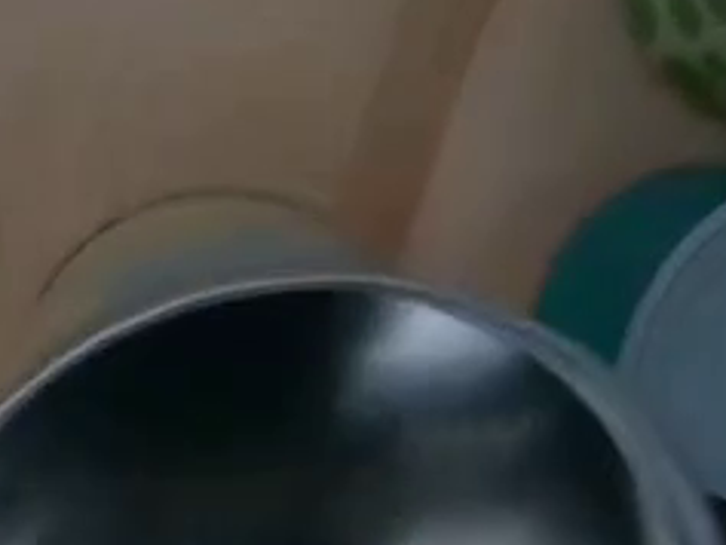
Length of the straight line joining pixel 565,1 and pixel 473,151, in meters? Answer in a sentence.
Pixel 565,1 and pixel 473,151 sit about 0.028 m from each other.

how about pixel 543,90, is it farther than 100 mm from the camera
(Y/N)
Y

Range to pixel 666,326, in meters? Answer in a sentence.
From where the picture was taken, pixel 666,326 is about 0.156 m away.

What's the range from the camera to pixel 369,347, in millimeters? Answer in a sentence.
Seen from the camera, pixel 369,347 lies at a depth of 82 mm.

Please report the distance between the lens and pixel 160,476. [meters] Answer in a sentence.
The range from the camera to pixel 160,476 is 0.080 m.

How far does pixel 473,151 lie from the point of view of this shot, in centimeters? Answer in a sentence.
Seen from the camera, pixel 473,151 lies at a depth of 17.5 cm.

